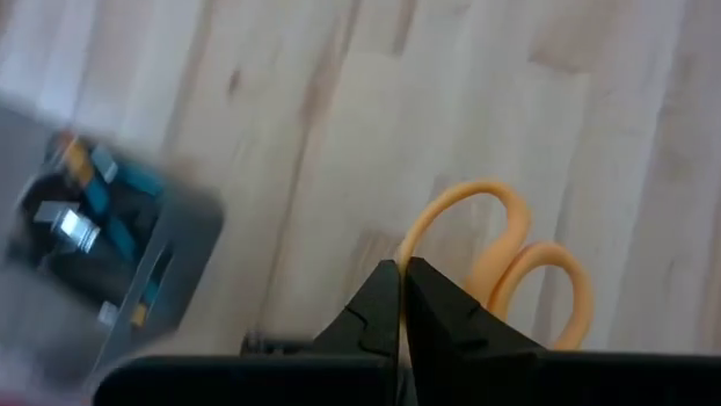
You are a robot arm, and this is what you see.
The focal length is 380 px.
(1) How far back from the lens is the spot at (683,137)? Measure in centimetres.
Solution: It's 24 cm away.
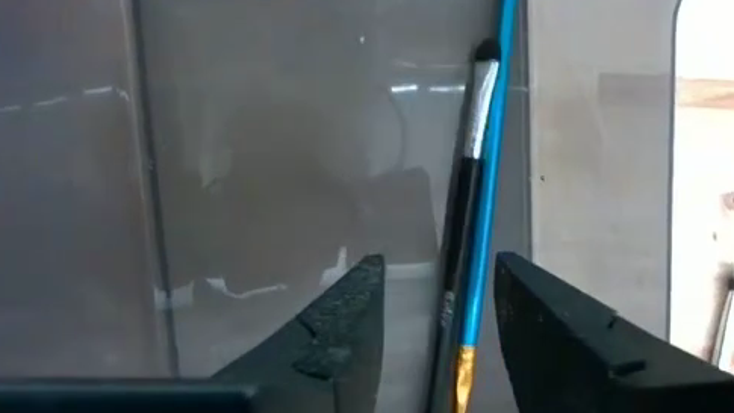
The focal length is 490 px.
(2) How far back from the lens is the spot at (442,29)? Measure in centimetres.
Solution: It's 15 cm away.
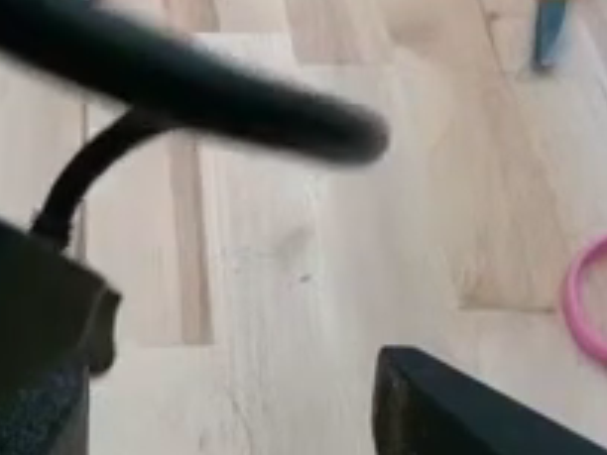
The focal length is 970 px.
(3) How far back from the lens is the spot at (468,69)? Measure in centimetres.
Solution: It's 43 cm away.
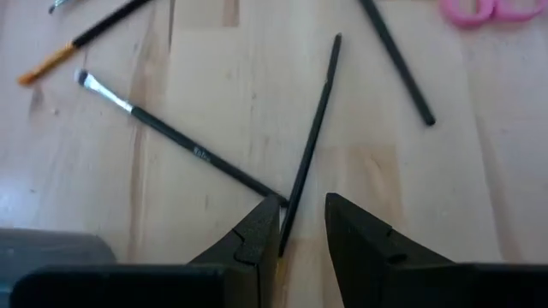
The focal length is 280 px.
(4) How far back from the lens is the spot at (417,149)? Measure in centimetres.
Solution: It's 14 cm away.
